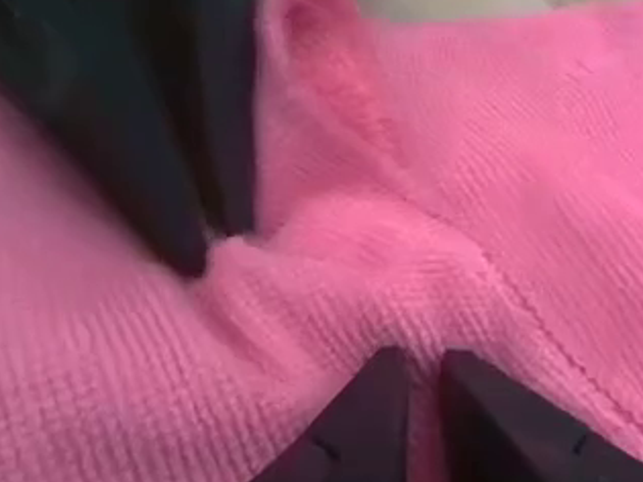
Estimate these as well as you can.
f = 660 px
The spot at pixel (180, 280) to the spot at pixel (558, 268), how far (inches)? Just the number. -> 3.0
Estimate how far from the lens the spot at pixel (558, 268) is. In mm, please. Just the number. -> 138
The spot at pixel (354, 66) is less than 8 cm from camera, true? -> Nope
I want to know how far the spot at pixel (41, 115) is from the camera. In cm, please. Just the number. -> 11.6
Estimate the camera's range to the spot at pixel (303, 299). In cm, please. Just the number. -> 12.4
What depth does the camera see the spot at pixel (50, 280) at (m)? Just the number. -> 0.122
